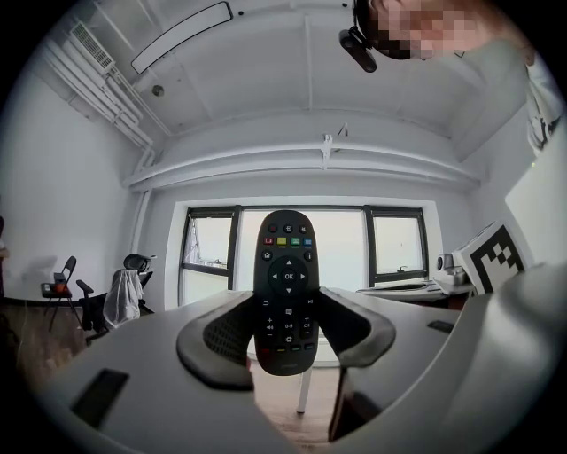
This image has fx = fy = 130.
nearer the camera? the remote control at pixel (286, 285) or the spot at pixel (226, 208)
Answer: the remote control at pixel (286, 285)
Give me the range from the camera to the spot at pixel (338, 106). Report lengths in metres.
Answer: approximately 1.438 m
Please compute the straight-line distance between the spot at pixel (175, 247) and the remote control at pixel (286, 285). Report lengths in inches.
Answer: approximately 85.6 in
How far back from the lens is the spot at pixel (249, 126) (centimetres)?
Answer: approximately 157.9 cm
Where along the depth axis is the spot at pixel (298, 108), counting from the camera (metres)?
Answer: approximately 1.557 m
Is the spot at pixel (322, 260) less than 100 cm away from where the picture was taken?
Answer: nope
